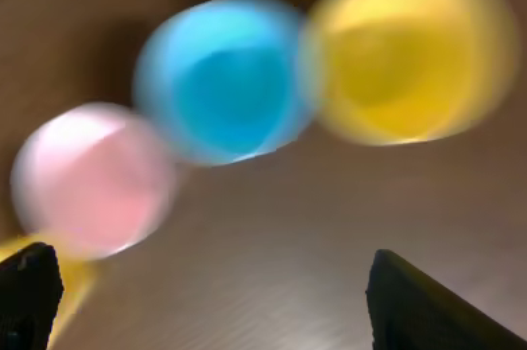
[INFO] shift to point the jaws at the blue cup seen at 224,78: 0.3 in right and 0.0 in up
